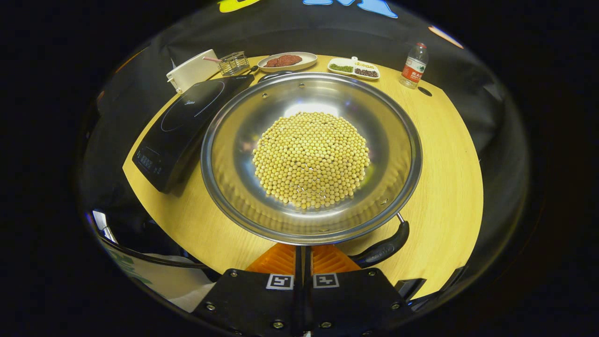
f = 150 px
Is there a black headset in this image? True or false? False.
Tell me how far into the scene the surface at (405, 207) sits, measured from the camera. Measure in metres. The surface at (405, 207) sits about 0.178 m away.
